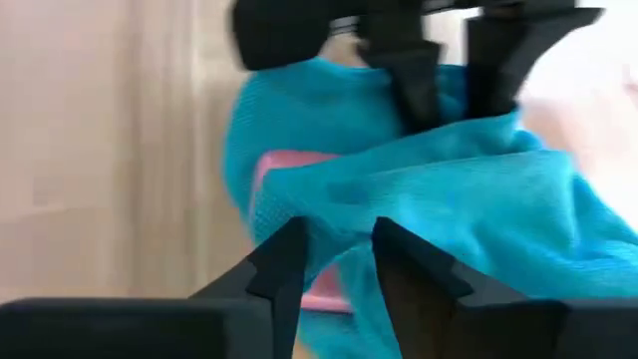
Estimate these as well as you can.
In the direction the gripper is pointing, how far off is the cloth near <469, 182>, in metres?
Roughly 0.034 m.
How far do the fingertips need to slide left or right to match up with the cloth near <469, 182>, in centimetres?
Around 5.4 cm right.
